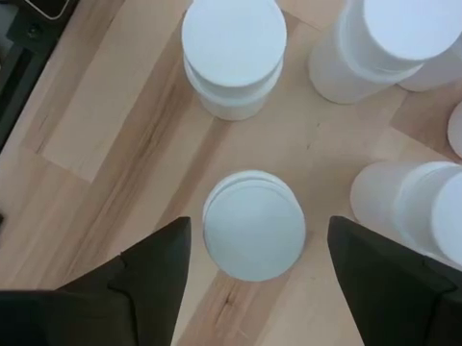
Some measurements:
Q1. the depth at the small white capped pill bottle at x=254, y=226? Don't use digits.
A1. one hundred seven millimetres

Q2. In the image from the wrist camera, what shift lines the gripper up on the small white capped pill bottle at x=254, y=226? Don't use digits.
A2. three millimetres left and two millimetres up

